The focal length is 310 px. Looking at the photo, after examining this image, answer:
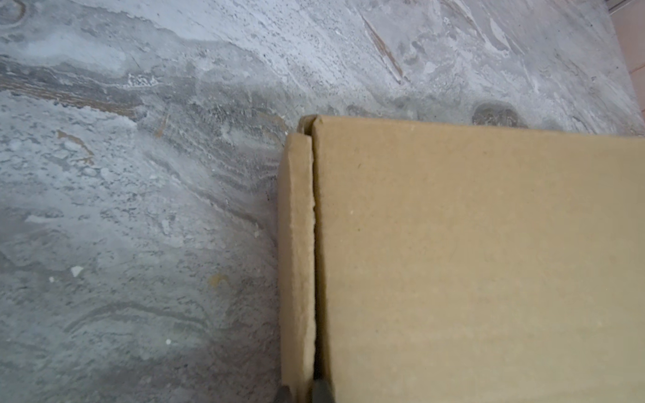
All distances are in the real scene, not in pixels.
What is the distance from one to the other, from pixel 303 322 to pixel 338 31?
18.5cm

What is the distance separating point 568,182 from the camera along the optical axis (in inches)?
6.42

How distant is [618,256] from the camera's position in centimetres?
15.7

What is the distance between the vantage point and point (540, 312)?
0.131 meters

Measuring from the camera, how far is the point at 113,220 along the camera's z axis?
11.8cm

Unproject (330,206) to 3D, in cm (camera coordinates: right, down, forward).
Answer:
(0.2, 0.2, 12.2)

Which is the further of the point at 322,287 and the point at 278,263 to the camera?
the point at 278,263

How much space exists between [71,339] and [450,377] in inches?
5.34

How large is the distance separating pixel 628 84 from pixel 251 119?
0.684 meters

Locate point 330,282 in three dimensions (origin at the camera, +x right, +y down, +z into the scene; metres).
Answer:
(0.002, 0.028, 0.111)

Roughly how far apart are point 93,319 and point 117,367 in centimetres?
1.9

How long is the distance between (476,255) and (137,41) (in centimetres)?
17.2

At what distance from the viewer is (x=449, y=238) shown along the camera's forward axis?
129 mm

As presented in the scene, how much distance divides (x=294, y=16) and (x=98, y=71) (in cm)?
11.6

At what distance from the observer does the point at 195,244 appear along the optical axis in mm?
132

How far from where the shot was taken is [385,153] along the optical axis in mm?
138

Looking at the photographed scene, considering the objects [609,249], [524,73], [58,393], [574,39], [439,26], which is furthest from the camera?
[574,39]

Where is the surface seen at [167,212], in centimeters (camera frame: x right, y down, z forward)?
(-6.7, 0.5, 12.9)

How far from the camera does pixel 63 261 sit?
10.6 cm

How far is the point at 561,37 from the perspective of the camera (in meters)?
0.444

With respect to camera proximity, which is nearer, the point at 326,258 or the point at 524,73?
the point at 326,258

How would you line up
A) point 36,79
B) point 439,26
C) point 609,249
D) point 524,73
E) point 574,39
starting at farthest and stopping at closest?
1. point 574,39
2. point 524,73
3. point 439,26
4. point 609,249
5. point 36,79

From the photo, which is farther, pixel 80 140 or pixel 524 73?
pixel 524 73
